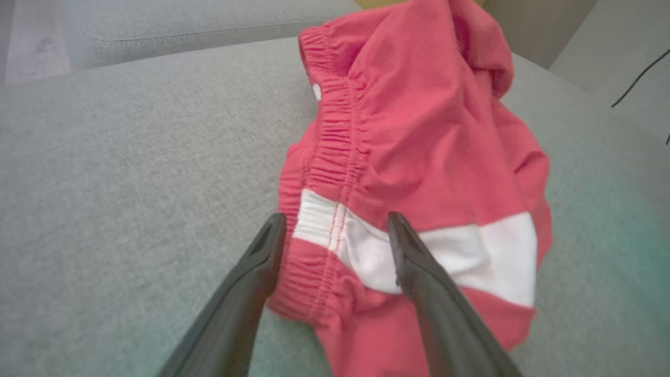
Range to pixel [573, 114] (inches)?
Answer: I'd estimate 11.2 in.
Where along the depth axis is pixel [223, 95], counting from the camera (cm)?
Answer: 18.3 cm.
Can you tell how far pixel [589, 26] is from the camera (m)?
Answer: 0.682 m, roughly.
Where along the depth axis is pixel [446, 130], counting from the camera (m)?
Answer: I'd estimate 0.110 m.
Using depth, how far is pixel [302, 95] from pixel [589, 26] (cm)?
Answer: The distance is about 98.7 cm.
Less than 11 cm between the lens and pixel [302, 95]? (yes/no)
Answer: no
